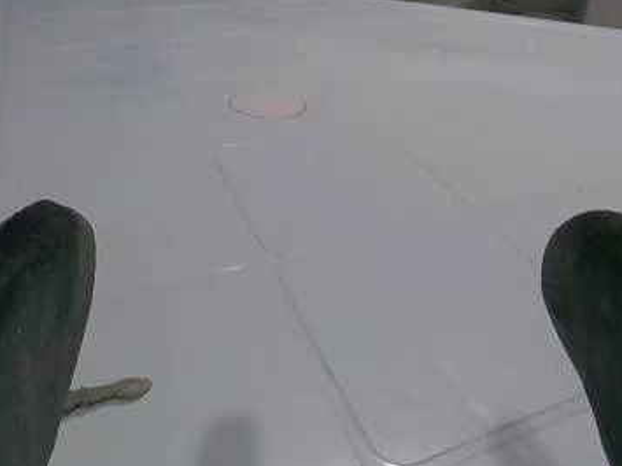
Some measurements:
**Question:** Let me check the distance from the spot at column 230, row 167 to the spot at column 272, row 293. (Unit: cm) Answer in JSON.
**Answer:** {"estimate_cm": 11.3}

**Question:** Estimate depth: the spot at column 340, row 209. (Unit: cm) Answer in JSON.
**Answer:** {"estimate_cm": 32.6}

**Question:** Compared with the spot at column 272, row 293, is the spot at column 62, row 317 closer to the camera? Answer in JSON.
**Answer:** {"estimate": true}

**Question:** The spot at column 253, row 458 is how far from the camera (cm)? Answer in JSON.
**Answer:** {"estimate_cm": 19.4}

